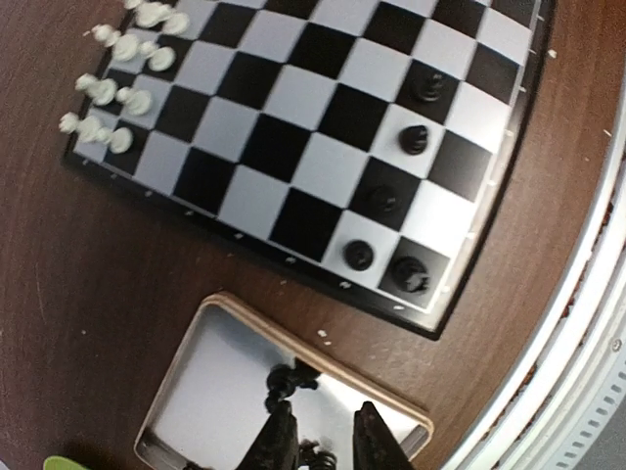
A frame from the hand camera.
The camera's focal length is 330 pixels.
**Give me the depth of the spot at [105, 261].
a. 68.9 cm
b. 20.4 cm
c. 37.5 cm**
b.

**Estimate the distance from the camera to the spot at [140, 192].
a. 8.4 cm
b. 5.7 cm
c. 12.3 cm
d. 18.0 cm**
d.

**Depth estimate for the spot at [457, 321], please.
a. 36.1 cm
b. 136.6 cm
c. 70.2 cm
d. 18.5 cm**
d.

